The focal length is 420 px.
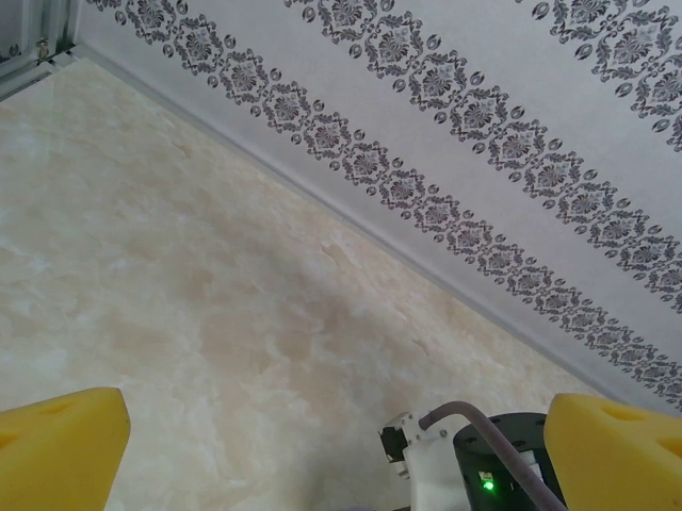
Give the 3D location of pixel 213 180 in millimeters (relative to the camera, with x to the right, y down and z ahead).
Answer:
(-138, -90, 480)

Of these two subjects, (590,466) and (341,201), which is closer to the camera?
(590,466)

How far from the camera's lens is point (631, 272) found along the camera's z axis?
0.56m

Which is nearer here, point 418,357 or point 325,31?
point 325,31

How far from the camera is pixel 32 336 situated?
0.30m

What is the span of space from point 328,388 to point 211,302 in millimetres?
142

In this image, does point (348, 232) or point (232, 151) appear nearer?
point (232, 151)

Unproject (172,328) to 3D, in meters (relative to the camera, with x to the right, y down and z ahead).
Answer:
(-0.140, 0.060, 0.362)

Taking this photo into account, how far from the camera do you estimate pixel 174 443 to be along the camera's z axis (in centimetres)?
31.6

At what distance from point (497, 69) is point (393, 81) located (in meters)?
0.11

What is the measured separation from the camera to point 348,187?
1.861 ft

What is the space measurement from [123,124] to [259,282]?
0.752 feet

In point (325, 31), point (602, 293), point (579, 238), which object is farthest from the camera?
point (602, 293)

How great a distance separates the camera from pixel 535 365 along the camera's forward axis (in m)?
0.63

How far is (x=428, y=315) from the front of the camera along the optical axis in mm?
557

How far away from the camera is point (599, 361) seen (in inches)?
27.25

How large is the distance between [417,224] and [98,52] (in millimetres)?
458

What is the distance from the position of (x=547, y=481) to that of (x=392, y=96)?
40.3cm

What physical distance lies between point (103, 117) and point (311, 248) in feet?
0.87

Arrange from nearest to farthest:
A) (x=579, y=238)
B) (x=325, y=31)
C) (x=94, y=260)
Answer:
1. (x=94, y=260)
2. (x=325, y=31)
3. (x=579, y=238)

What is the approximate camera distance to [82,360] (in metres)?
0.31

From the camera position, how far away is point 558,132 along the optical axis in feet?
1.50

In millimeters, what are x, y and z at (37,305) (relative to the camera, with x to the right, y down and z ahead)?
(-225, 35, 315)
